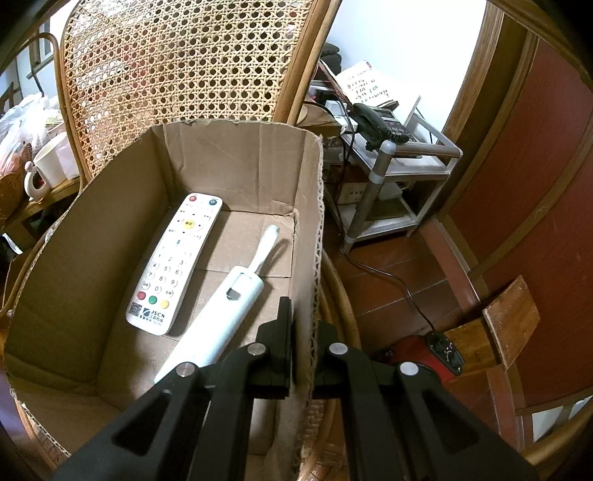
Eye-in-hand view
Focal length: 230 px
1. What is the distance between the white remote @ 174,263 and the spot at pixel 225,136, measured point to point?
12.0 centimetres
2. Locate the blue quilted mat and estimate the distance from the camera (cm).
can't see any blue quilted mat
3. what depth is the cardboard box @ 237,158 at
19.8 centimetres
